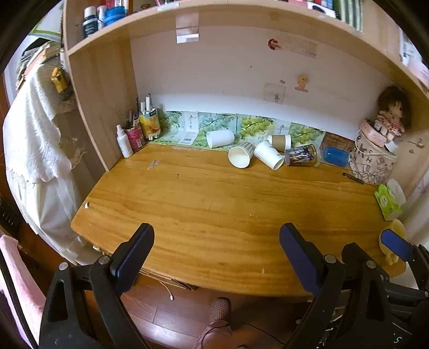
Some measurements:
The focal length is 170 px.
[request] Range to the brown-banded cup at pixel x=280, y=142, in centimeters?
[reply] around 54.1 cm
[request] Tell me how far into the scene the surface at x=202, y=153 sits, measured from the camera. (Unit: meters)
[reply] around 0.574 m
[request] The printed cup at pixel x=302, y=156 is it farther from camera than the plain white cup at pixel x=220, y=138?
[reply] no
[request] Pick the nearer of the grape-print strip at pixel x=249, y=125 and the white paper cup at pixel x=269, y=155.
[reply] the white paper cup
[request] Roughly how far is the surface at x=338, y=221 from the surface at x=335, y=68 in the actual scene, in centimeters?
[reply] around 49.9 cm
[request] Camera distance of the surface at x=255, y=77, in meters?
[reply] around 0.466 m
